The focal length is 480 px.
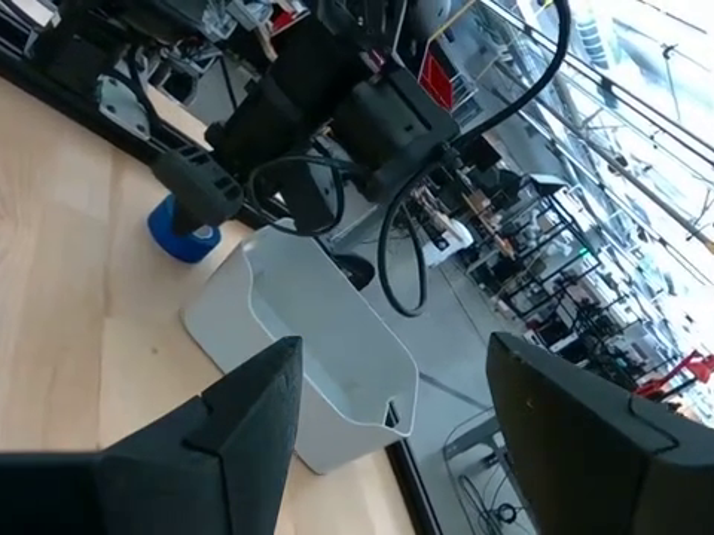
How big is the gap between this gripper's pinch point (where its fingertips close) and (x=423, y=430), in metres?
2.783

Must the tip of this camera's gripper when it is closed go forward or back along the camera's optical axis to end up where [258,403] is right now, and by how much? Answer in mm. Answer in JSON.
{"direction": "back", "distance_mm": 38}

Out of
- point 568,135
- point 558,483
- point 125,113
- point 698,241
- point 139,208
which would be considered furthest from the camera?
point 568,135

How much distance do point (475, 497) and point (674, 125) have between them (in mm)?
3565

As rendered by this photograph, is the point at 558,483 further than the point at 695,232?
No

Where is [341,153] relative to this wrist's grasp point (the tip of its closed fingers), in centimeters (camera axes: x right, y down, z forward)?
(-2.0, -9.8, 22.3)

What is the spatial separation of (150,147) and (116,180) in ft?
0.202

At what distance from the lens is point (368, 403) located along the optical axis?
1.524ft

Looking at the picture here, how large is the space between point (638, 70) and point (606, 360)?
262.7 cm

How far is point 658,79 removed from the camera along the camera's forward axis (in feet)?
13.852

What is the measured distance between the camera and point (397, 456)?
47.7 centimetres

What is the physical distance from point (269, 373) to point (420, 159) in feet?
0.825

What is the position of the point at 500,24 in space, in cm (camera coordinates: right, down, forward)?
(141.2, -240.1, 473.9)

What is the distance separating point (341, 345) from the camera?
18.98 inches

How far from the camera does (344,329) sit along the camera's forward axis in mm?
477

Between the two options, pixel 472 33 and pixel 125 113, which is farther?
pixel 472 33

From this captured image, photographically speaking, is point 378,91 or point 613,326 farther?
point 613,326

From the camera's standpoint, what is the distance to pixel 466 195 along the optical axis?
436.0cm

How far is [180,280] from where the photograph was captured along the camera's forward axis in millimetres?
399

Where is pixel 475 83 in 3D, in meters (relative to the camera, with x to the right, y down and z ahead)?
(1.188, -1.854, 4.853)

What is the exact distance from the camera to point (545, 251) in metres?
4.537

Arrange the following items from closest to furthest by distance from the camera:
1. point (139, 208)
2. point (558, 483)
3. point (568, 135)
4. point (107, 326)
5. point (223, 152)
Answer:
1. point (558, 483)
2. point (107, 326)
3. point (223, 152)
4. point (139, 208)
5. point (568, 135)

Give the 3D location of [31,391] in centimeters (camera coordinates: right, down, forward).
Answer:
(-16.8, 6.4, 24.1)

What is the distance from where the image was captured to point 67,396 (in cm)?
25.5

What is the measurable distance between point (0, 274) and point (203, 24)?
26.2cm

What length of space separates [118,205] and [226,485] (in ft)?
1.279

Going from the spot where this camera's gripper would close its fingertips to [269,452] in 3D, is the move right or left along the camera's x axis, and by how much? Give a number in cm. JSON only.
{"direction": "left", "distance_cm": 2.3}
